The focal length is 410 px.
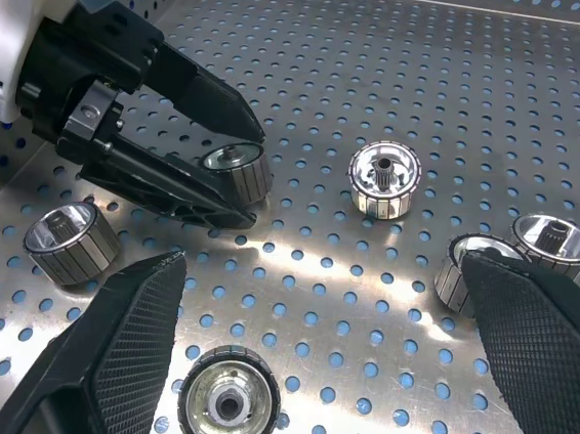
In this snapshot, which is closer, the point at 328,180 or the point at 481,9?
the point at 328,180

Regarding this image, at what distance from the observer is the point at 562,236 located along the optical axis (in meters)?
0.189

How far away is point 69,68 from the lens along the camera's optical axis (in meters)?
0.150

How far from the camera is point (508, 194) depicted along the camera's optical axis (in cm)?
23.9

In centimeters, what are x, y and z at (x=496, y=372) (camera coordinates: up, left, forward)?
(-3.3, -4.4, 8.7)

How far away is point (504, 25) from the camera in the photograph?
1.141ft

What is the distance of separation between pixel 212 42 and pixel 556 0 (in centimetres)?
29.1

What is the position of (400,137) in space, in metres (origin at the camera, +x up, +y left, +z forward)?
(0.051, -0.071, 0.265)

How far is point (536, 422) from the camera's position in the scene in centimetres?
7.4

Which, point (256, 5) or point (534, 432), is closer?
point (534, 432)

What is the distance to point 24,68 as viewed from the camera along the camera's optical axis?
0.145 metres

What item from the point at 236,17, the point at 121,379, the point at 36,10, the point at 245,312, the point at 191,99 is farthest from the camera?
the point at 236,17

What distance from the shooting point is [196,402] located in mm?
147

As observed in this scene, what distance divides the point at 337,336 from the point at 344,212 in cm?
7.2

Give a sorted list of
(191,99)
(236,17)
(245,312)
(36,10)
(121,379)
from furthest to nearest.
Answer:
(236,17) → (191,99) → (245,312) → (36,10) → (121,379)

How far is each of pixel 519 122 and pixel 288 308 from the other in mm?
206

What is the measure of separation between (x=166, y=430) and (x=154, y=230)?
99mm

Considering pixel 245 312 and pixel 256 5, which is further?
pixel 256 5

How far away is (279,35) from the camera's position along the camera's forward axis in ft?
1.076

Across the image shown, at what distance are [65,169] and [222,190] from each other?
0.115m

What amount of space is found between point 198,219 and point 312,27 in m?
0.221

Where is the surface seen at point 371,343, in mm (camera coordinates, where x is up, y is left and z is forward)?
(-58, -37, 185)

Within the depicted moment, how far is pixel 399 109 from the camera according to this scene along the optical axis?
0.921 ft
